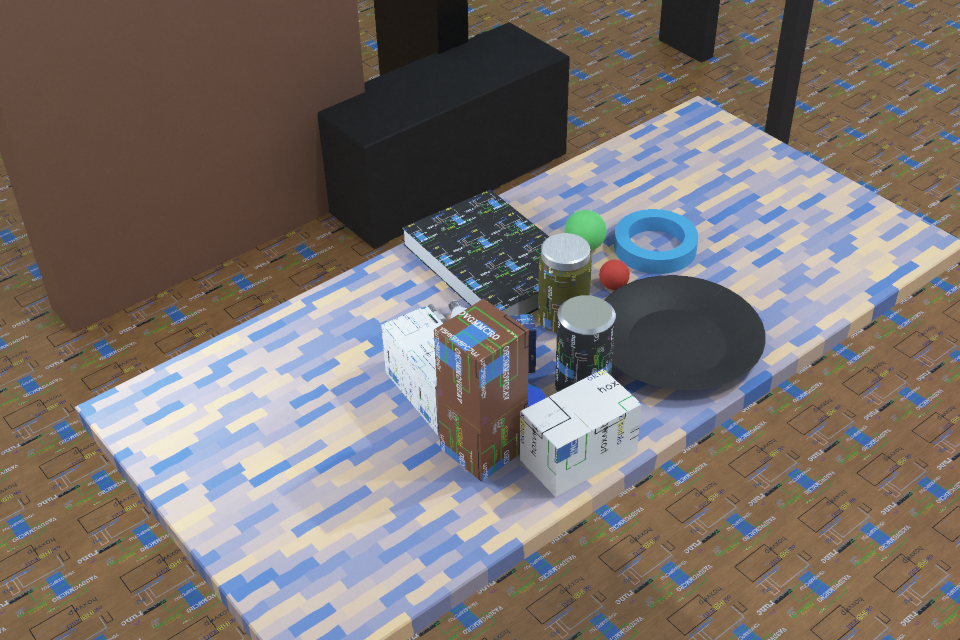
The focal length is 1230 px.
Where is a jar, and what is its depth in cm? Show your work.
Location: (562, 275)
Opposite edges: (539, 282), (589, 284)
Apparent span = √((589 − 539)² + (284 − 282)²) = 50 px
True span ≈ 6.1 cm
Depth = focal length × true span ÷ apparent span = 1230 × 6.1 ÷ 50 = 150.1 cm
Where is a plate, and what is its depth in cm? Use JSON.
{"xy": [684, 332], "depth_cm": 154.9}
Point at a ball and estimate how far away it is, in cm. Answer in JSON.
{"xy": [614, 274], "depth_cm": 159.1}
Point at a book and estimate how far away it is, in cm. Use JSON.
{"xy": [482, 252], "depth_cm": 163.5}
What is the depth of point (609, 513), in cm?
253.1
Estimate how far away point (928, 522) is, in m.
2.50
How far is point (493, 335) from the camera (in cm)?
128.2
